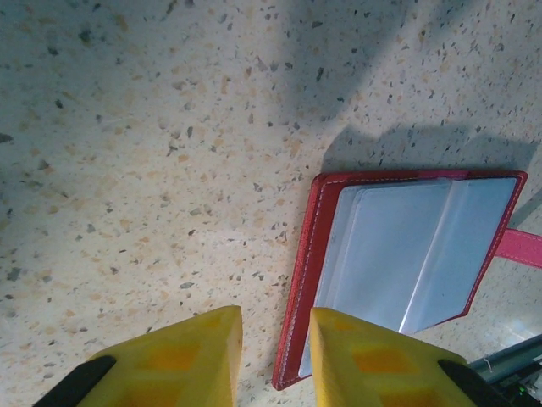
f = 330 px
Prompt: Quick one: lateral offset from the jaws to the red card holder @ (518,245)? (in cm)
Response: From here, 16.2cm right.

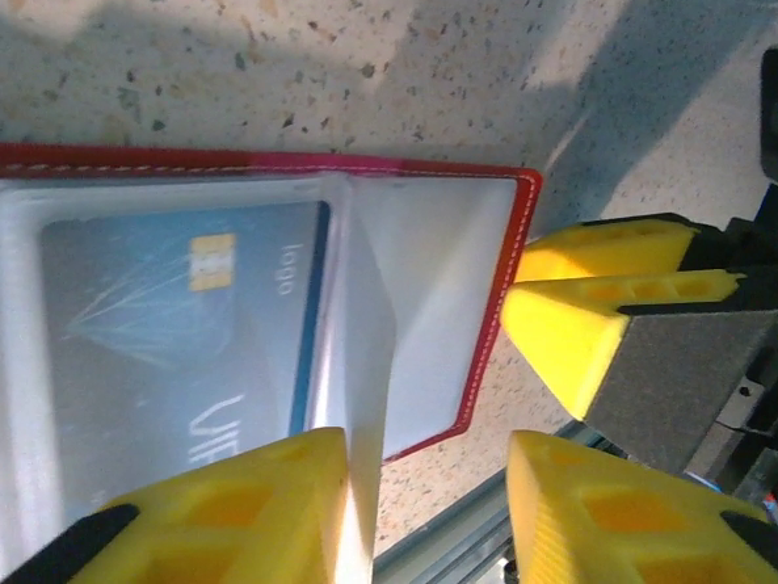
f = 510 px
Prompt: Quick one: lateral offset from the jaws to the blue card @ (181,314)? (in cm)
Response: From here, 4.8cm left.

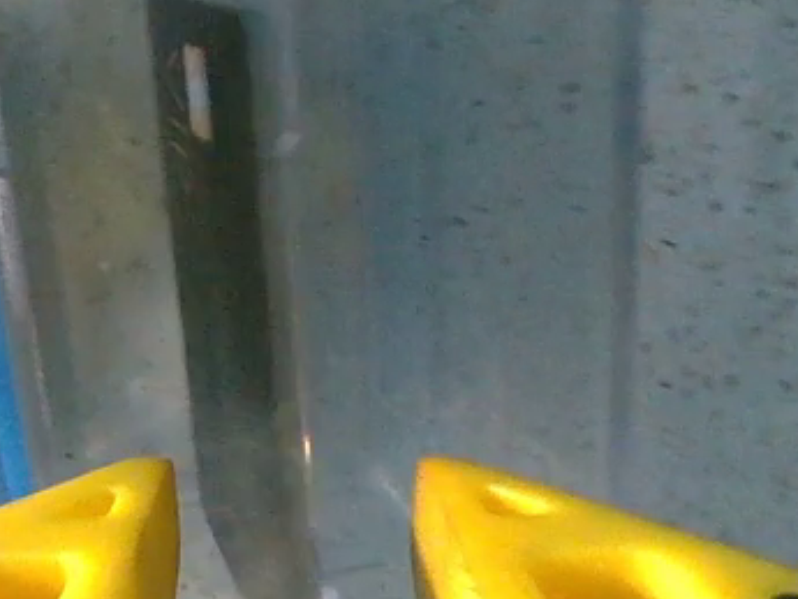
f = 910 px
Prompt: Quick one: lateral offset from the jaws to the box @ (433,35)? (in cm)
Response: From here, 2.3cm right.

